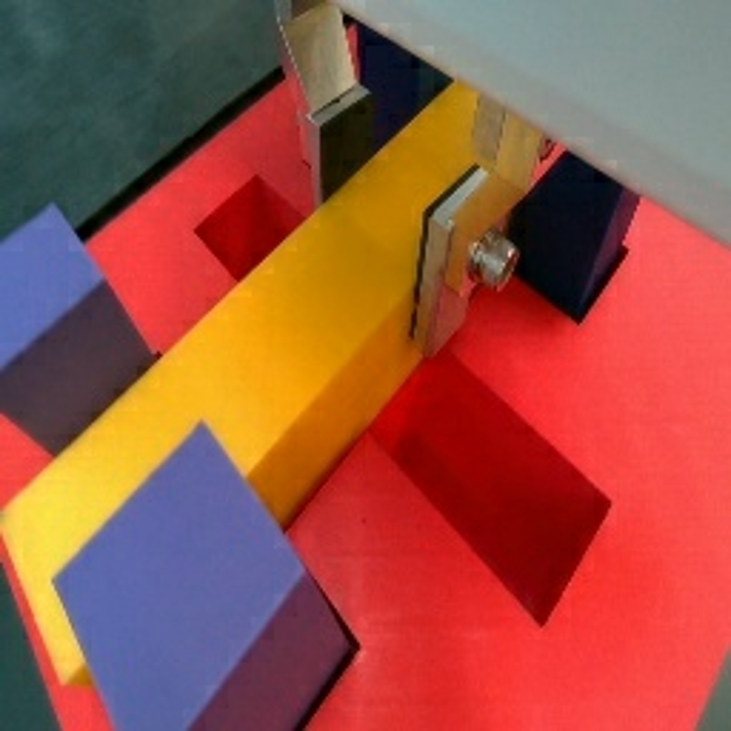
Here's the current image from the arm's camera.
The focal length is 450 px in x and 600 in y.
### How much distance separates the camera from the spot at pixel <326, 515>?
roughly 13 centimetres

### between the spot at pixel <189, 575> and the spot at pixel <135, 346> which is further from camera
the spot at pixel <135, 346>

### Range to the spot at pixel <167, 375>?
roughly 11 centimetres

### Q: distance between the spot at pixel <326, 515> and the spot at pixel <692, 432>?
roughly 11 centimetres

